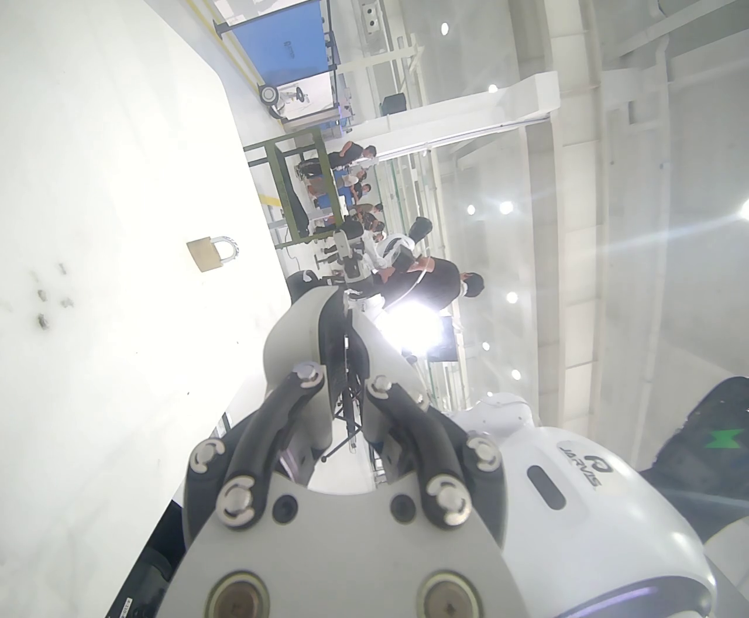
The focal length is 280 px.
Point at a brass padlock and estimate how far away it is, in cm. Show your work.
Pixel: (203, 251)
Edge pixels: (209, 237), (218, 267)
Size in pixels = sqrt((218 - 209)**2 + (267 - 237)**2) = 31 px
Real size ~ 4.2 cm
Depth = focal length * real size / size in pixels = 280 * 4.2 / 31 = 37.9 cm
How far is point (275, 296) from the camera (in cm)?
69.3
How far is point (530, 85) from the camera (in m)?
2.781
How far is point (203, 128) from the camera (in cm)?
49.9
